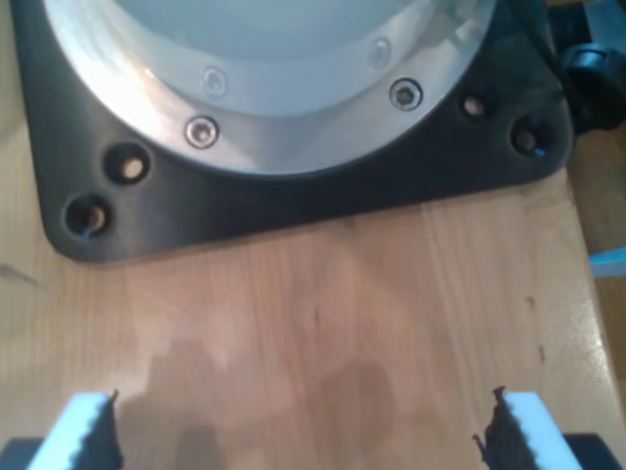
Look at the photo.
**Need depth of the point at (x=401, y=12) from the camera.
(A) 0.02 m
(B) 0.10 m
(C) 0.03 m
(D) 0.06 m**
(B)

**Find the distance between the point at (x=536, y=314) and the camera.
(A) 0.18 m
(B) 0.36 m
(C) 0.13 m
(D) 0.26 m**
(A)

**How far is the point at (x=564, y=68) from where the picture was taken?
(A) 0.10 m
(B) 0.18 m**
(B)

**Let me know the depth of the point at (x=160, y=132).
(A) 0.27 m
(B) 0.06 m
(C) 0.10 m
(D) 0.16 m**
(D)

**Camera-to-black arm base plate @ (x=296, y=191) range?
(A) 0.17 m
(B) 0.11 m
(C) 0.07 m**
(A)

